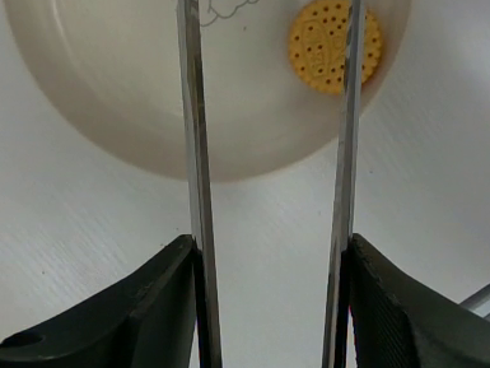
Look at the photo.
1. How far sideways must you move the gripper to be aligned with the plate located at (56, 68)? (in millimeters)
My estimate is 108 mm to the left.
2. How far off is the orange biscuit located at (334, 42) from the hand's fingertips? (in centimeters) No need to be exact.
It's 13 cm.
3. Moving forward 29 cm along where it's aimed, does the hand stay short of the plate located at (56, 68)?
no
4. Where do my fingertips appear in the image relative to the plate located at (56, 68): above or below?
In the image, the fingertips are below the plate located at (56, 68).
